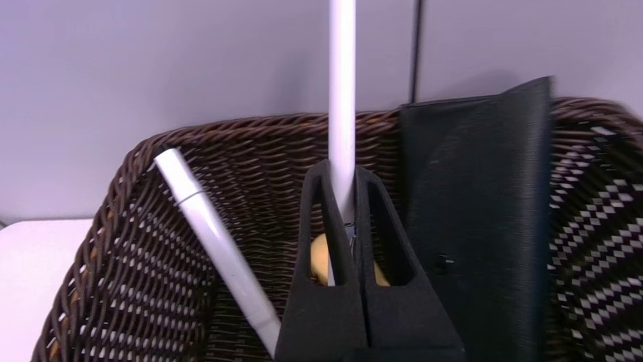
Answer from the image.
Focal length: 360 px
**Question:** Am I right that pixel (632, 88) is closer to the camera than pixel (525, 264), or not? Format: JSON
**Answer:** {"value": false}

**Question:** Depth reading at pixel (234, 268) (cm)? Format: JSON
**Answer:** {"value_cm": 21.1}

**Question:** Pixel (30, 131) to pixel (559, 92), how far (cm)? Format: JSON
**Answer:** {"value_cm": 34.6}

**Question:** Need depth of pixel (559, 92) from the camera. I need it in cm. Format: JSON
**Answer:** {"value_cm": 20.3}

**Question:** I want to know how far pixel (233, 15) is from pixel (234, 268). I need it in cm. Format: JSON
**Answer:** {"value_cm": 13.8}

